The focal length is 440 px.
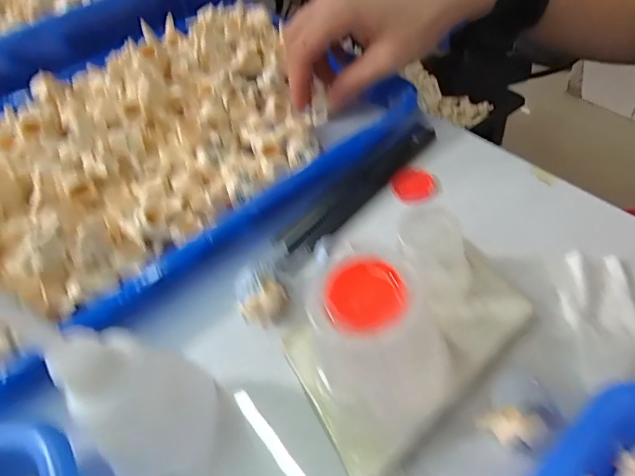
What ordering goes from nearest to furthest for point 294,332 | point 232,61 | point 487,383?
point 487,383, point 294,332, point 232,61

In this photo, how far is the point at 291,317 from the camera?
0.742ft

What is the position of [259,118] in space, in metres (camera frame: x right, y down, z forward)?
(-0.037, -0.080, 0.297)

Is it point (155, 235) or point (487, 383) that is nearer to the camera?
point (487, 383)

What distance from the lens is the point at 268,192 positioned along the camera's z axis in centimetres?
25.1

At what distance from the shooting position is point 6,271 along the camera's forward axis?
0.24m

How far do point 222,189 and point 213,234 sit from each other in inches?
1.13

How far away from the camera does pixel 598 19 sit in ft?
0.91

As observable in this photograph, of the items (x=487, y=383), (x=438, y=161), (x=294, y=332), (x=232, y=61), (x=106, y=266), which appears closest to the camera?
(x=487, y=383)

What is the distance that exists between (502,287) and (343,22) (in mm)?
179

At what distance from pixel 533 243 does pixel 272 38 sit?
262 millimetres

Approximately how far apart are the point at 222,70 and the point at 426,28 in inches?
5.91

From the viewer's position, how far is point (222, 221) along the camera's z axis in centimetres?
24.6

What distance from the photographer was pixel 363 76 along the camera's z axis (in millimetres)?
278

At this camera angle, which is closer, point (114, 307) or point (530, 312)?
point (530, 312)

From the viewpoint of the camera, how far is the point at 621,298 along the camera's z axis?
0.618 ft

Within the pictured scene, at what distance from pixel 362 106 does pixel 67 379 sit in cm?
23.5

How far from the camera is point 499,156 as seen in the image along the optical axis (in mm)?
270

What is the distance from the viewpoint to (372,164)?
272mm

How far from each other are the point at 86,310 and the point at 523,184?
244 mm

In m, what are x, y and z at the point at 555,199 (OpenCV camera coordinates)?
(0.136, -0.022, 0.235)

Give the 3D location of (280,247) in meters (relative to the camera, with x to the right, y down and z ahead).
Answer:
(-0.020, 0.005, 0.251)

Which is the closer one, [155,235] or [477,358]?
[477,358]
